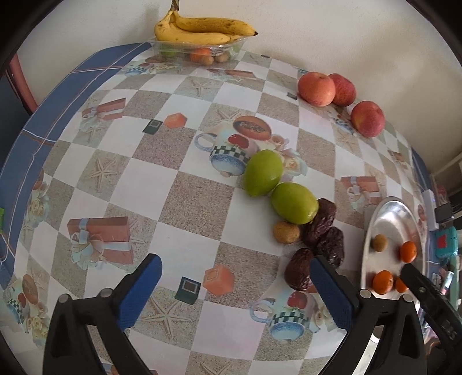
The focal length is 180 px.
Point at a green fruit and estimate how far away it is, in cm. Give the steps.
Location: (292, 201)
Edge pixels: (274, 188), (314, 216)
Span in pixels = sqrt((314 - 274)^2 + (216 - 188)^2) = 49 px
Physical span: about 4.9 cm
Depth = focal length * physical span / span in pixels = 180 * 4.9 / 49 = 18.0 cm
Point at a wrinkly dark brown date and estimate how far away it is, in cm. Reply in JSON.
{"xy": [311, 231], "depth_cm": 17.4}
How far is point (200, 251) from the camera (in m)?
0.167
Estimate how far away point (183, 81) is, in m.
0.240
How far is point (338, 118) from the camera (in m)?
0.279
